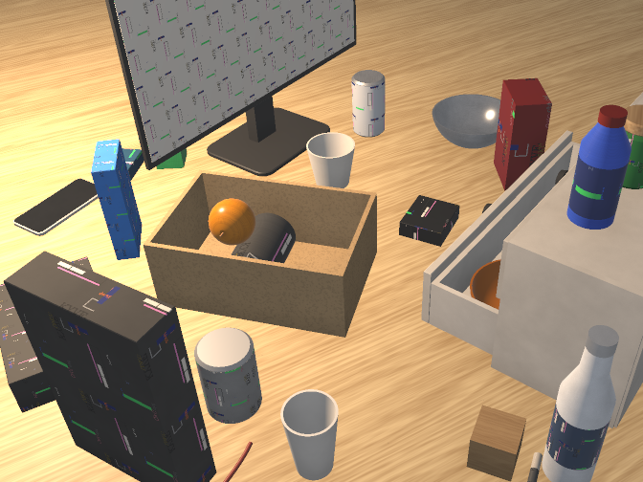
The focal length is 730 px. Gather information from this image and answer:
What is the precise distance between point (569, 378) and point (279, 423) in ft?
1.23

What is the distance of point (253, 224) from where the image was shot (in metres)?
1.10

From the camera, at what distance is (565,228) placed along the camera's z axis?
88.0 centimetres

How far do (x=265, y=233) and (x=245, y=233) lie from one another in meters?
0.05

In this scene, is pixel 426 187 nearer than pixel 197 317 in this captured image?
No

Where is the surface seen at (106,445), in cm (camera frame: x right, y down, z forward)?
(-25.7, 24.5, 88.4)

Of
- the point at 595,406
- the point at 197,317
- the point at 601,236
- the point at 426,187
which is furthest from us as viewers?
the point at 426,187

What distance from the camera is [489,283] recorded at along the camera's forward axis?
3.601 feet

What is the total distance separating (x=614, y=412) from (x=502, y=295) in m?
0.20

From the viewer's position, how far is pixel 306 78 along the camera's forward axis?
67.47 inches

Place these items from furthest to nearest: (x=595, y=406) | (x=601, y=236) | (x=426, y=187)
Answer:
1. (x=426, y=187)
2. (x=601, y=236)
3. (x=595, y=406)

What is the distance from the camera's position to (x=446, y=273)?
1.03 m

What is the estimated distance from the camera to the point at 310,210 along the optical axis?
3.896 feet

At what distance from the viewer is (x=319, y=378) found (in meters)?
1.01

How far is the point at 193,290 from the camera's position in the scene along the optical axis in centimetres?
109.5

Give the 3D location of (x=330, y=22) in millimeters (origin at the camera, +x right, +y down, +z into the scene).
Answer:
(19, -453, 1512)

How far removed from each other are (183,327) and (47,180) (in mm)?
525

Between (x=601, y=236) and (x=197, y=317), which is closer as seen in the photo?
(x=601, y=236)

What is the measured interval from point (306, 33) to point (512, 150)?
485 mm

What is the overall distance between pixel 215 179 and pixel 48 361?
464mm

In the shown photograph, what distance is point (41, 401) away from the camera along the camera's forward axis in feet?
3.26

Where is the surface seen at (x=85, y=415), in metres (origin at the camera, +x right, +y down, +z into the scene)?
(-0.276, 0.204, 0.863)
